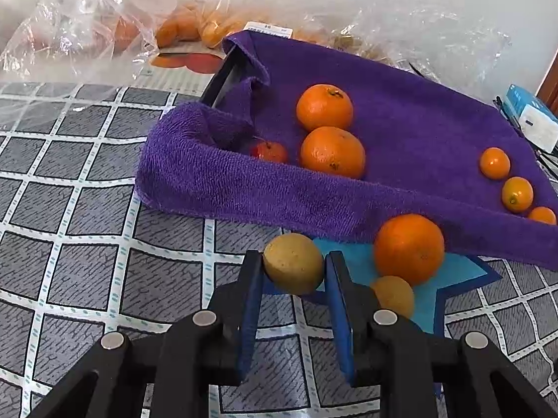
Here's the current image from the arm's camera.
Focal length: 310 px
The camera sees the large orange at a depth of 0.142 m.
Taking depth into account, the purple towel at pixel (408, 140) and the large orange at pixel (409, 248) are 0.148 m apart.
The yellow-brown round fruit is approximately 0.021 m in width.
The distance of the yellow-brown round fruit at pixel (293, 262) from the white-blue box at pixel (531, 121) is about 0.506 m.
